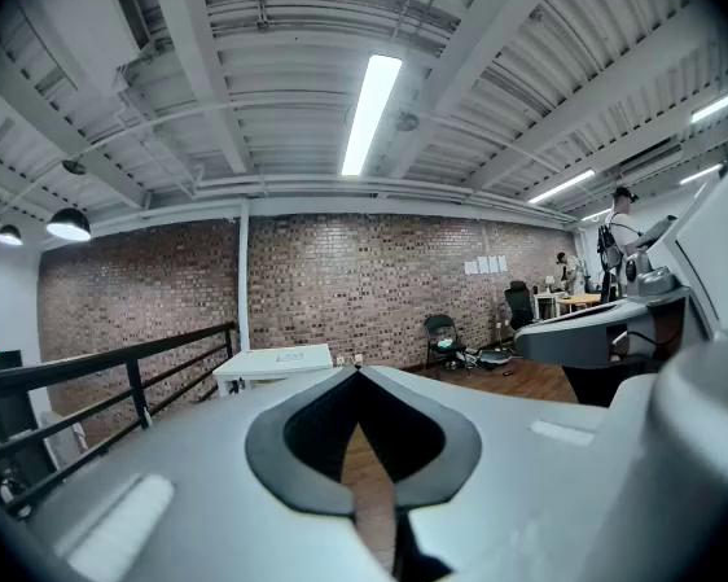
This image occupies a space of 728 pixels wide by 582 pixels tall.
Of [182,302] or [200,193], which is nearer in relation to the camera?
[200,193]

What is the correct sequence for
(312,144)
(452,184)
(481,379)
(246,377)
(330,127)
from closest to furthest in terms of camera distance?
(246,377), (330,127), (312,144), (481,379), (452,184)

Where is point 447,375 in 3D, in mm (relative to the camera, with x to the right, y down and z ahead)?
(1108, 1137, 2425)

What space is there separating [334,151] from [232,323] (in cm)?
249.1

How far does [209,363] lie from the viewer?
2054mm

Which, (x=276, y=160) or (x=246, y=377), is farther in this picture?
(x=276, y=160)

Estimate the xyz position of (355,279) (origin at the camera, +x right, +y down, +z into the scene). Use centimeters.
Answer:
(-11.2, -15.6, 260.0)

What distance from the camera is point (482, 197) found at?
9.292 ft

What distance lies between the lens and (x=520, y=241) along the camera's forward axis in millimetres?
3573

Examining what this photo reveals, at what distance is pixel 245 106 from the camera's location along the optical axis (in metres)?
1.167

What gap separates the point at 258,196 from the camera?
2.304 metres

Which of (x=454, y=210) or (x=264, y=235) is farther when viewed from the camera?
(x=454, y=210)

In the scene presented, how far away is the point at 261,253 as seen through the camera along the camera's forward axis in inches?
90.59

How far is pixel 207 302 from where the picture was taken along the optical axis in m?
2.093

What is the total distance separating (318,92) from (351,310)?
2426 mm

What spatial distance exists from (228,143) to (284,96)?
26.51 inches

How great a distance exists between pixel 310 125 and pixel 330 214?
118.7 cm

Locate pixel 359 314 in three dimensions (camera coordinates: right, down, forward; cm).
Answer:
(-5.9, 31.1, 258.4)

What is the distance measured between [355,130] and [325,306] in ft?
6.424

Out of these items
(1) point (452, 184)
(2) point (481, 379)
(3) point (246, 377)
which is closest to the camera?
(3) point (246, 377)

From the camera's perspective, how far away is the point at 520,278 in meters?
3.480

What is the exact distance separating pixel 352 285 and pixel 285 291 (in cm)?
87.5

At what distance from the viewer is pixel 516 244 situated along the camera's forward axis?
138.78 inches
